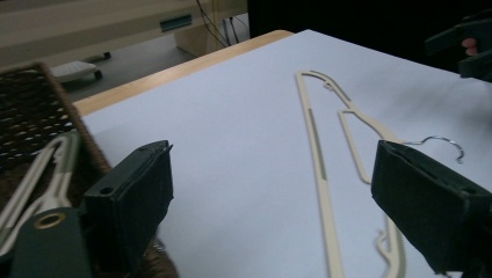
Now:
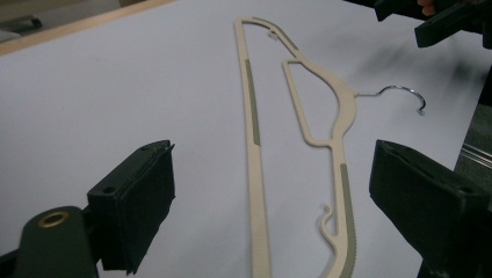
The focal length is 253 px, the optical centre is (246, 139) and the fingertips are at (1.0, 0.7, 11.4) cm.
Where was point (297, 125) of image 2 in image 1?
[354, 166]
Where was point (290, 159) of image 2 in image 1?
[351, 192]
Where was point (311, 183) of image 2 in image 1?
[368, 212]
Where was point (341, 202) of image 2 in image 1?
[393, 228]
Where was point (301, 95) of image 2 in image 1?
[355, 141]
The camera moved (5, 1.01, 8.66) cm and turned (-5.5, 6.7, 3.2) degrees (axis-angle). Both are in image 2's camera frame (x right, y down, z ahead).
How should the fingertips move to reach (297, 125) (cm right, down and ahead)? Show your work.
Same point in image 1: (354, 166)
Lens distortion: small
With the camera's turn undone = (354, 166) rotated by (5.5, -6.7, -3.2) degrees = (321, 136)
Parallax in x = 321 − 297 = 24 px
Pixels from centre = 321 − 246 = 75 px
Depth = (focal length × move right − pixels from centre × move ahead) ÷ parallax = (253 × 5 − 75 × 8.66) ÷ 24 = (1265 − 649.5) ÷ 24 = 615.5 ÷ 24 = 25.6 cm
Right of the camera = (x − centre x) × depth ÷ focal length = (297 − 246) × 25.6 ÷ 253 = 5.2 cm
Down from the camera = (y − centre y) × depth ÷ focal length = (125 − 139) × 25.6 ÷ 253 = -1.4 cm
From the fingertips = (right, down, depth) − fingertips = (5.2, -1.4, 25.6) − (1.0, 0.7, 11.4) = (4.2, -2.1, 14.2) cm
Between the fingers? no
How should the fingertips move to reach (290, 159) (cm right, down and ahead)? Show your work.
Same point in image 1: (351, 192)
Lens distortion: small
With the camera's turn undone = (351, 192) rotated by (5.5, -6.7, -3.2) degrees = (319, 161)
Parallax in x = 319 − 290 = 29 px
Pixels from centre = 319 − 246 = 73 px
Depth = (focal length × move right − pixels from centre × move ahead) ÷ parallax = (253 × 5 − 73 × 8.66) ÷ 29 = (1265 − 632.18) ÷ 29 = 632.82 ÷ 29 = 21.8 cm
Right of the camera = (x − centre x) × depth ÷ focal length = (290 − 246) × 21.8 ÷ 253 = 3.8 cm
Down from the camera = (y − centre y) × depth ÷ focal length = (159 − 139) × 21.8 ÷ 253 = 1.7 cm
From the fingertips = (right, down, depth) − fingertips = (3.8, 1.7, 21.8) − (1.0, 0.7, 11.4) = (2.8, 1.0, 10.4) cm
Between the fingers? no
